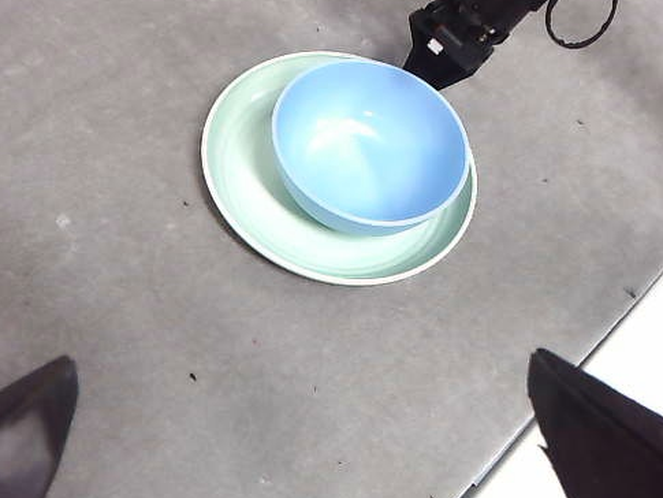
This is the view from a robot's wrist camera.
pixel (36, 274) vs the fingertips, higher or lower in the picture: higher
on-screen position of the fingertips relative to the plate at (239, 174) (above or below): below
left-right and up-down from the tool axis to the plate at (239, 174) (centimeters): 4.8 to the left; 5.2 down
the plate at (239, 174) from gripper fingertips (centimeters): 32.6
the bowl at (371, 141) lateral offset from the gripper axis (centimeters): 4.9 to the right
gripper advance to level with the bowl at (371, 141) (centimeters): 36.1
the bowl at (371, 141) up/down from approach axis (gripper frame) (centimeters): 3.8 down
